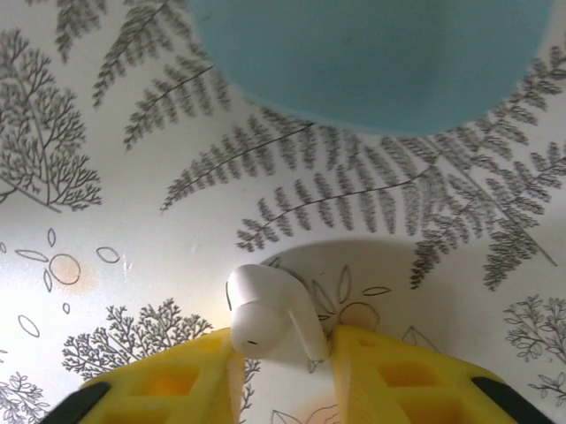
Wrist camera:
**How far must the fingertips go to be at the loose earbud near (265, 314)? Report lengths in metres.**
0.018 metres

